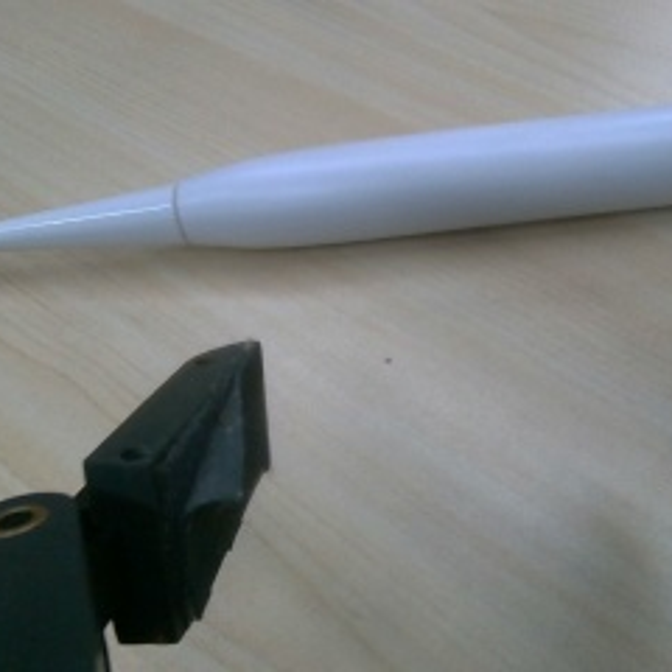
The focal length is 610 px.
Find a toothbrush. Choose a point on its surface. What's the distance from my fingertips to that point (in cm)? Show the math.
Where the fingertips would meet: pixel (469, 371), depth ~ 11.2 cm
Toothbrush: pixel (390, 183), depth ~ 15.3 cm
Ahead = object depth - fingertip depth = 15.3 - 11.2 = 4.1 cm
Right of the fingertips ~ -1.7 cm
Down from the fingertips ~ -4.5 cm
Total distance = sqrt(ahead**2 + right**2 + down**2) = sqrt(4.1**2 + (-1.7)**2 + (-4.5)**2) = 6.3 cm
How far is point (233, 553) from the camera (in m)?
0.130
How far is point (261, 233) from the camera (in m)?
0.157
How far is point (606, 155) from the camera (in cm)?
15.2
